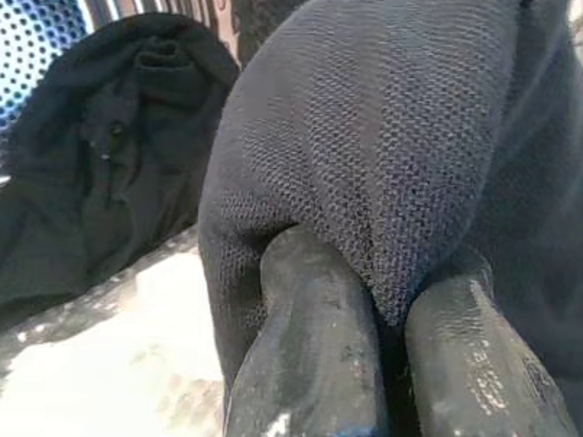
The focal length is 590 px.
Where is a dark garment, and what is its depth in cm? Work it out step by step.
Position in the image: (113, 133)
Opposite edges: (9, 167), (176, 232)
Size in pixels = sqrt((176 - 9)^2 + (232 - 167)^2) = 179 px
Physical size: about 12.6 cm
Distance = focal length * physical size / size in pixels = 590 * 12.6 / 179 = 41.5 cm
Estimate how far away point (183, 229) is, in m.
0.395
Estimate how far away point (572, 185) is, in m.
0.117
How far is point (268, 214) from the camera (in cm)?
9.1
